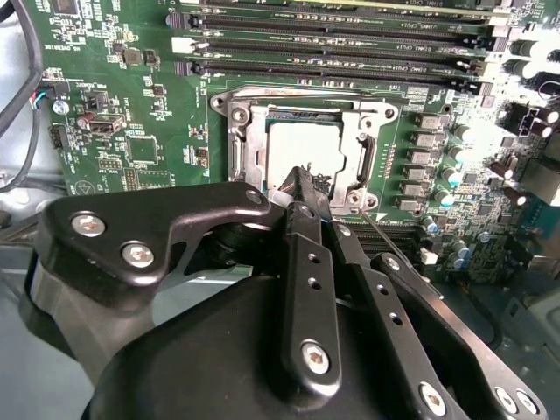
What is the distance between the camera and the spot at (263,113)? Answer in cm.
18.5
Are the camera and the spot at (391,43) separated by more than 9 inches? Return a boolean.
false
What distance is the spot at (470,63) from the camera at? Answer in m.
0.168
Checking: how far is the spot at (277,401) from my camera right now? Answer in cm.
6.1
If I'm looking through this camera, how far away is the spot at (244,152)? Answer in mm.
195
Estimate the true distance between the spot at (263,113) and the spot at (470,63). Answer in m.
0.105
